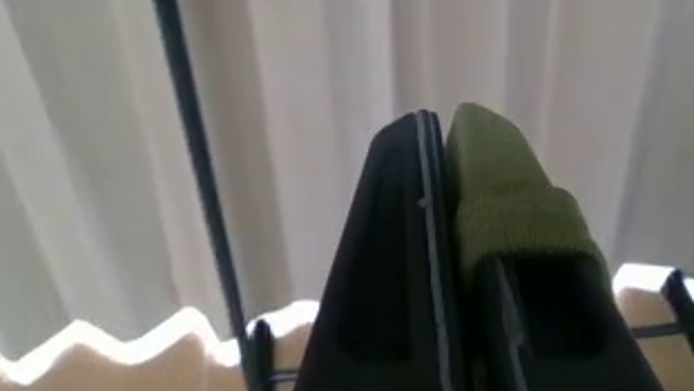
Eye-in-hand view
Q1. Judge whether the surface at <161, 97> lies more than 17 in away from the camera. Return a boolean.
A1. true

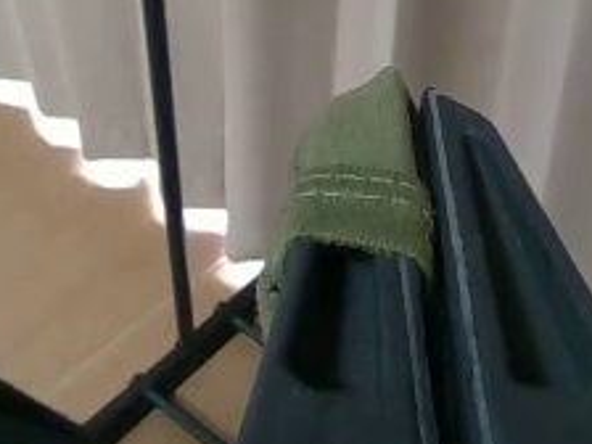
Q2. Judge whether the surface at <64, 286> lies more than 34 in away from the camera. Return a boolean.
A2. true

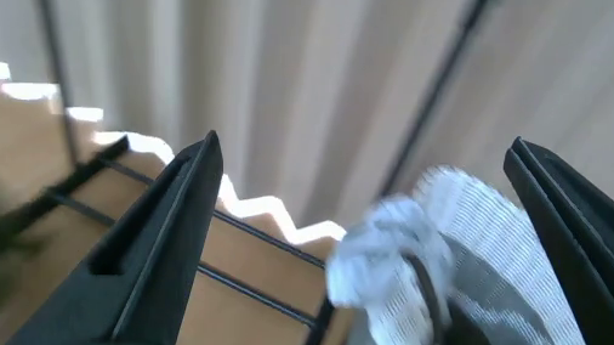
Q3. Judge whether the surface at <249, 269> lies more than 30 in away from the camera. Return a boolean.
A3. true

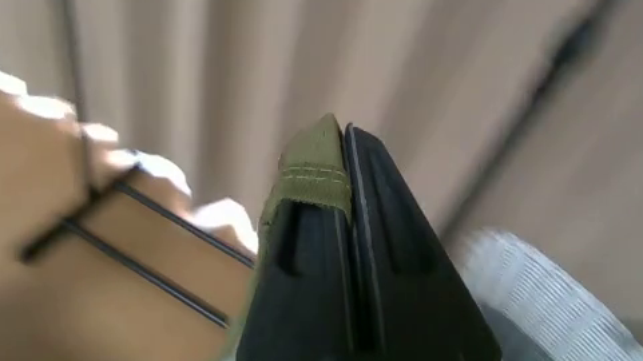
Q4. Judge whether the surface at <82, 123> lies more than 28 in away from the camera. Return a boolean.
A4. true

